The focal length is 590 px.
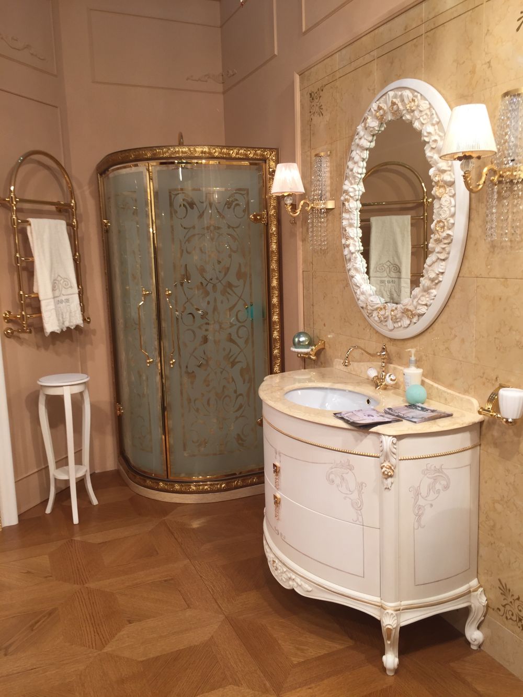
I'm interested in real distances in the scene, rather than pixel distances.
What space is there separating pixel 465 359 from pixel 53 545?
2166 millimetres

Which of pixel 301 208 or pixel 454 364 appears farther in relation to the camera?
pixel 301 208

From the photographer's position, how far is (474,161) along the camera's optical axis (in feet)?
6.19

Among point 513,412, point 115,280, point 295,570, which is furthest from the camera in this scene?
point 115,280

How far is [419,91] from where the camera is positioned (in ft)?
6.86

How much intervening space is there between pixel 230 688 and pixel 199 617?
404mm

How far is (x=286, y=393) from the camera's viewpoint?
2.46 metres

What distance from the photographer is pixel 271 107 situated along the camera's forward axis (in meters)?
3.24

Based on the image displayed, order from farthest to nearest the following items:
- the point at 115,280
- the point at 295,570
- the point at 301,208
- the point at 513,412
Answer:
the point at 115,280
the point at 301,208
the point at 295,570
the point at 513,412

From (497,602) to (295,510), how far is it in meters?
0.74

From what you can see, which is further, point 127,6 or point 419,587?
point 127,6

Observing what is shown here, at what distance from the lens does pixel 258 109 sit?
3.40 meters

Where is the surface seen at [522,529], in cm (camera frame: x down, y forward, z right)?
(58, 188, 83)

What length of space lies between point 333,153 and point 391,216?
1.77 ft

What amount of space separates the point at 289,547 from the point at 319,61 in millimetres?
2114

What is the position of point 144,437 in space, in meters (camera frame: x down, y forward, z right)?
(0.53, 3.53, -0.70)

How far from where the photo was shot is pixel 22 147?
3.31 metres

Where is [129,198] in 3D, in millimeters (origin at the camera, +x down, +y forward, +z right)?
(-830, 3295, -730)

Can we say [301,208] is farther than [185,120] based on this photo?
No

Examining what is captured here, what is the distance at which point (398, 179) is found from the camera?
2260mm

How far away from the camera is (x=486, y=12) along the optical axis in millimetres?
1824

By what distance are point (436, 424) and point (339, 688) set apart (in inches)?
35.9

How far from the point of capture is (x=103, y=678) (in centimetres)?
200
